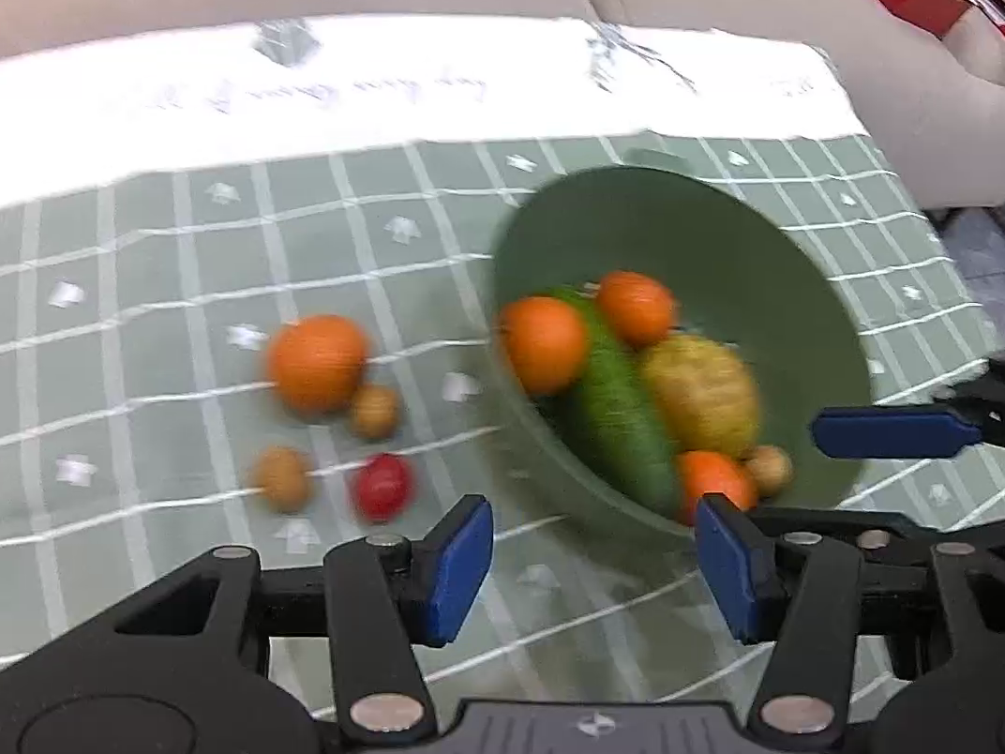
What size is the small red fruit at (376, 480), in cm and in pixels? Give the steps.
Physical size ≈ 2.5 cm
Edges: (362, 464), (402, 510)
Apparent size = sqrt((402 - 362)^2 + (510 - 464)^2) = 61 px
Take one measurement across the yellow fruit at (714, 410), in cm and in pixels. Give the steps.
Physical size ≈ 6.9 cm
Edges: (672, 331), (741, 460)
Apparent size = sqrt((741 - 672)^2 + (460 - 331)^2) = 146 px
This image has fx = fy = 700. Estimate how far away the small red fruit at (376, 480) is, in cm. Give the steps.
Distance from the camera = focal length * physical size / apparent size = 700 * 2.5 / 61 = 28.7 cm
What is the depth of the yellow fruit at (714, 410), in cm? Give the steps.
Distance from the camera = focal length * physical size / apparent size = 700 * 6.9 / 146 = 33.1 cm
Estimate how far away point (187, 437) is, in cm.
26.5
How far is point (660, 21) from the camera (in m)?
0.627
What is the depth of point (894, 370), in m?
0.459
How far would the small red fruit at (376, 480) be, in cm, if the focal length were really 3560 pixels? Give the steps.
Distance from the camera = focal length * physical size / apparent size = 3560 * 2.5 / 61 = 145.9 cm
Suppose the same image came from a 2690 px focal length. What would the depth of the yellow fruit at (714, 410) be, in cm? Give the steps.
Distance from the camera = focal length * physical size / apparent size = 2690 * 6.9 / 146 = 127.1 cm
